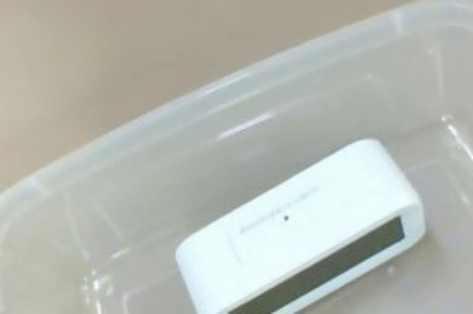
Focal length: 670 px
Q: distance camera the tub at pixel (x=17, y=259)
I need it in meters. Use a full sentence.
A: The tub at pixel (x=17, y=259) has a depth from the camera of 0.382 meters.
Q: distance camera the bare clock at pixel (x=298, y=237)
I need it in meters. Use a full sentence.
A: The bare clock at pixel (x=298, y=237) has a depth from the camera of 0.351 meters.
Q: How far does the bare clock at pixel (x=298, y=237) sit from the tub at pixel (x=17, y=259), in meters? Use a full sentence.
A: The distance of the tub at pixel (x=17, y=259) from the bare clock at pixel (x=298, y=237) is about 0.173 meters.
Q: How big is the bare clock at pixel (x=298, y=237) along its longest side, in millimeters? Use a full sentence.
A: At its longest, the bare clock at pixel (x=298, y=237) measures roughly 133 millimeters.
